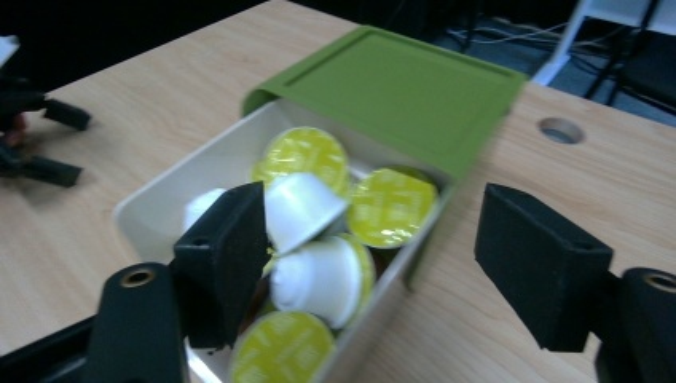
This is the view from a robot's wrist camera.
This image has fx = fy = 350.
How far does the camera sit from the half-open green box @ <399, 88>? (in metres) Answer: 0.228 m
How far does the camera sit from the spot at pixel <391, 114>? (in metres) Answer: 0.209 m
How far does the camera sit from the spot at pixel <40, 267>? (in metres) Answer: 0.281 m
